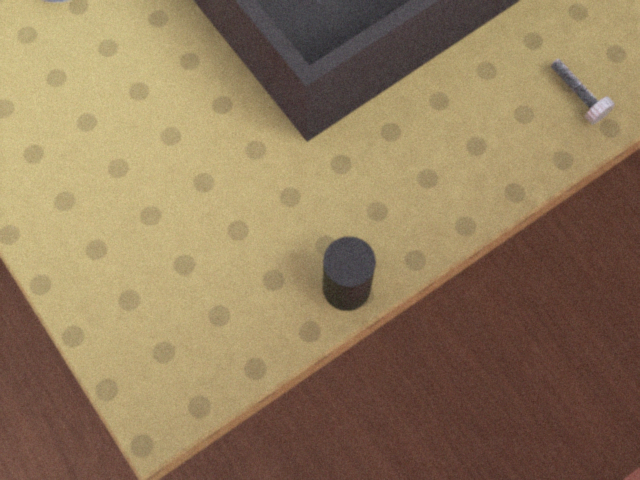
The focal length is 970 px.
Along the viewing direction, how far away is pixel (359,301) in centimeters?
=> 57.1cm
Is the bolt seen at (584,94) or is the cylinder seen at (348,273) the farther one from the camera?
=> The bolt
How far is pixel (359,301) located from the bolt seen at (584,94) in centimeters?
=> 20.2cm
